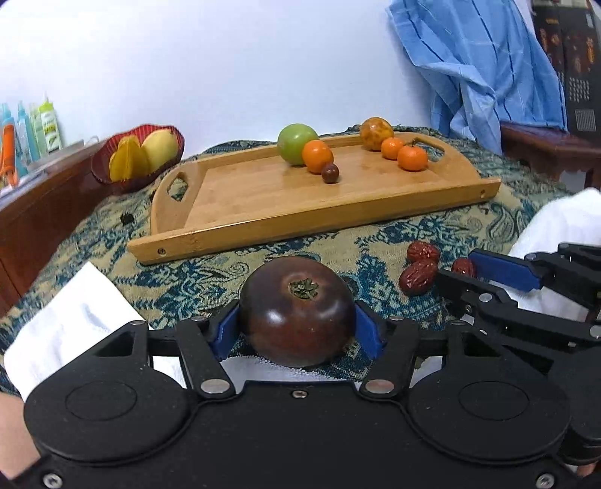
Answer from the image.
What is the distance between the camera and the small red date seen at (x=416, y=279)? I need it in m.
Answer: Around 0.176 m.
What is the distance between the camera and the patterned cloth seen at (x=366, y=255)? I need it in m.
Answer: Around 0.221 m.
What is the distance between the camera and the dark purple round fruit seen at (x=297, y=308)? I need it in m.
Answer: Around 0.127 m.
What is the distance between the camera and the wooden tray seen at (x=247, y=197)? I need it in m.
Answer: Around 0.312 m.
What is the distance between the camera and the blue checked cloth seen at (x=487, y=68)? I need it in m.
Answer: Around 0.599 m.
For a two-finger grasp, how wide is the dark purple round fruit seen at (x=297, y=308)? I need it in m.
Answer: 0.058 m wide.
